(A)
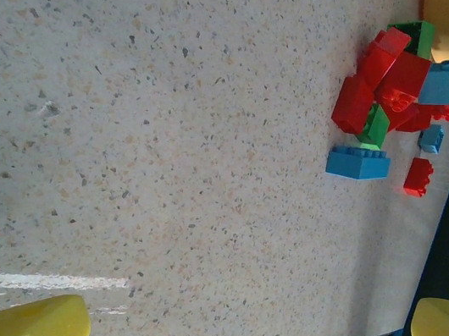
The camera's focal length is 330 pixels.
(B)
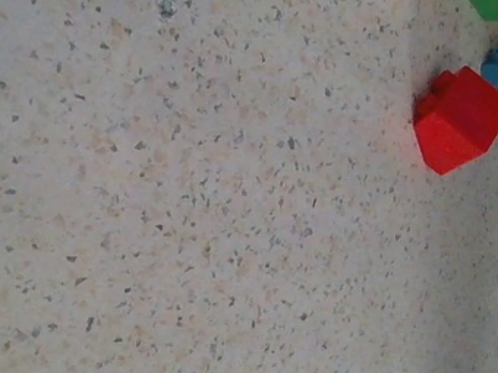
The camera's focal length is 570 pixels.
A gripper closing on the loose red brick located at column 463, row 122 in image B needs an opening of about 36 mm.
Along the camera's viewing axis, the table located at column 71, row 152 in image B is 151 mm out.
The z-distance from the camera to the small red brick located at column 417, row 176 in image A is 459 mm.
